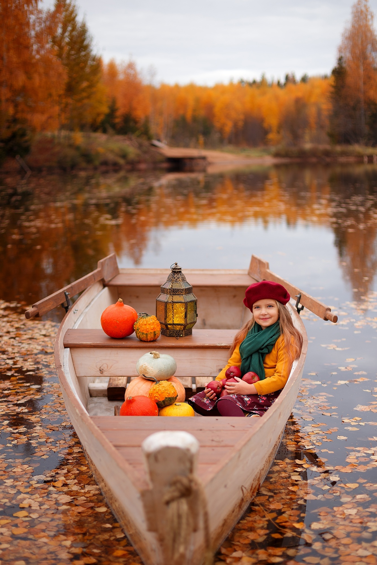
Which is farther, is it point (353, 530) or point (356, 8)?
point (356, 8)

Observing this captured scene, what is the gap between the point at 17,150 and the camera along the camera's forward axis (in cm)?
3228

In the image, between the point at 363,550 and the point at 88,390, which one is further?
the point at 88,390

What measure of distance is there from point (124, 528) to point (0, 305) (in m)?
5.63

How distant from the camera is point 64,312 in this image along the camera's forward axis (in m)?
7.52

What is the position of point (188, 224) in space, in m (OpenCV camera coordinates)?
(0.00, -1.81, 16.12)

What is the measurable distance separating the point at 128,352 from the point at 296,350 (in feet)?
4.22

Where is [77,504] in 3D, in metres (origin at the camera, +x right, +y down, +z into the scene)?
(-0.69, 1.37, 3.18)

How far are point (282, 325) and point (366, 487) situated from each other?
1164 millimetres

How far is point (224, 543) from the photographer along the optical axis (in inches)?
108

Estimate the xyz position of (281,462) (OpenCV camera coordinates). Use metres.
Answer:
(0.66, 1.27, 3.66)

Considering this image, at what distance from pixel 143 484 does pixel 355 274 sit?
7.86 meters

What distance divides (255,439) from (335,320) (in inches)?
56.7

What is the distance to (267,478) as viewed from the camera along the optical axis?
3430mm

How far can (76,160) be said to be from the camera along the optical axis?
3834 centimetres

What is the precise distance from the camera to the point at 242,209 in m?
19.0

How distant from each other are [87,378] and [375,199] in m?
17.3

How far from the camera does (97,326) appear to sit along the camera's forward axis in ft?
17.8

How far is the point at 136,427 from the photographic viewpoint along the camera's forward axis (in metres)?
2.82

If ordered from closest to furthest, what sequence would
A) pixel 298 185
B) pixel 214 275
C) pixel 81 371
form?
1. pixel 81 371
2. pixel 214 275
3. pixel 298 185

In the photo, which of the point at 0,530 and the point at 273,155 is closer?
the point at 0,530

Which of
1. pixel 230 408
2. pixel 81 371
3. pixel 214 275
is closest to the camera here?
pixel 230 408

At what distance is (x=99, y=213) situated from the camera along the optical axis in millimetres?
18312
